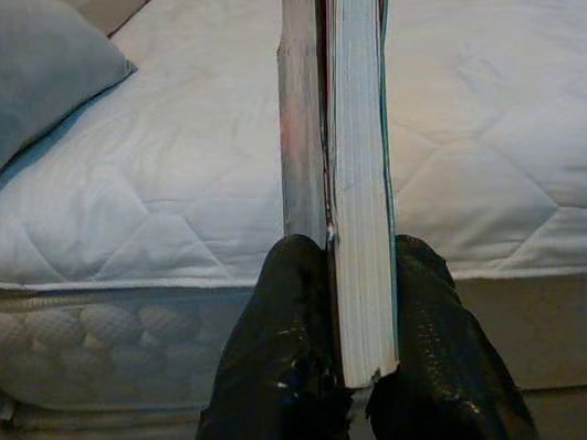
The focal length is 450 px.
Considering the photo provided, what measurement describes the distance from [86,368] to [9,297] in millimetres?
121

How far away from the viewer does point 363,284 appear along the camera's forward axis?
6.6cm

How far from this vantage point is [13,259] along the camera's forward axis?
47.0 centimetres

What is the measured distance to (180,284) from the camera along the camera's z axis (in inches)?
16.85

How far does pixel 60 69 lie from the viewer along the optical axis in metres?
0.59

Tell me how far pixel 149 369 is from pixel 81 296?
4.90 inches

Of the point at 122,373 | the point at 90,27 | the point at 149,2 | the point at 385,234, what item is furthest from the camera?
the point at 149,2

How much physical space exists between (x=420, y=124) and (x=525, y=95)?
10.4 cm

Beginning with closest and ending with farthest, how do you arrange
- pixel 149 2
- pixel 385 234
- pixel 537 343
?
1. pixel 385 234
2. pixel 537 343
3. pixel 149 2

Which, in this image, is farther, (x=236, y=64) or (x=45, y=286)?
(x=236, y=64)

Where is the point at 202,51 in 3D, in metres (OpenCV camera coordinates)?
(-0.145, -0.269, 0.712)

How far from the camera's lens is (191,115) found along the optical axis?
0.53 meters

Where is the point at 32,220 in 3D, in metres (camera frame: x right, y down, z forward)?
(-0.274, 0.001, 0.476)

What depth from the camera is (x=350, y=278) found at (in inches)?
2.63

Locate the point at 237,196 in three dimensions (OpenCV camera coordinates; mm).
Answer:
(-53, -22, 422)

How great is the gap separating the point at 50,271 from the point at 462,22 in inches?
22.45

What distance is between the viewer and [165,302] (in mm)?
450

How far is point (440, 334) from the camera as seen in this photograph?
61mm

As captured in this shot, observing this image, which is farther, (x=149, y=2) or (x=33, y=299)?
(x=149, y=2)

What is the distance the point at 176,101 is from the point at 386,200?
548 millimetres

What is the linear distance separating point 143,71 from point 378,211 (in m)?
0.71

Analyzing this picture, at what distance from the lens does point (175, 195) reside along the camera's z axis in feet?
1.44

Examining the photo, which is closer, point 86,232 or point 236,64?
point 86,232
